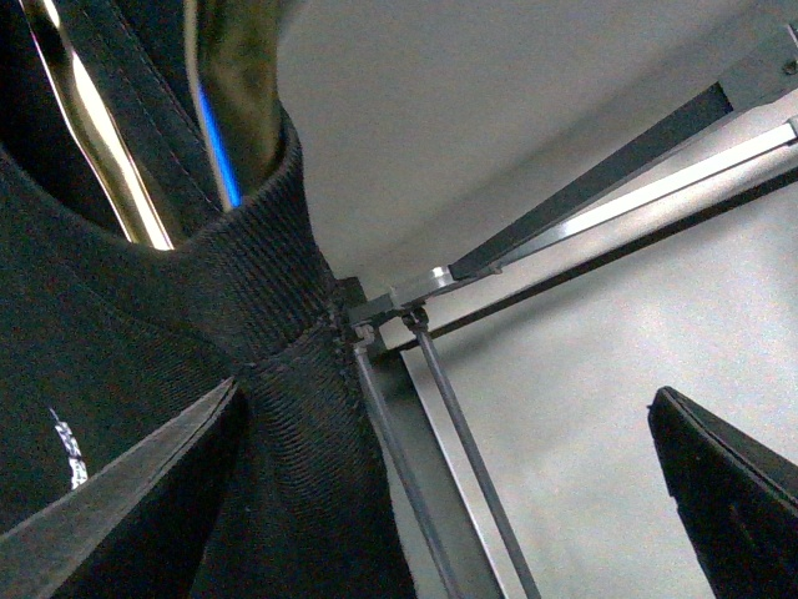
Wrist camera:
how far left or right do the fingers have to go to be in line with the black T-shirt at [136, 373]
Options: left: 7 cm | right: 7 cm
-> left: 7 cm
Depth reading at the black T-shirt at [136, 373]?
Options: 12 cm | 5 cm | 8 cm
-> 12 cm
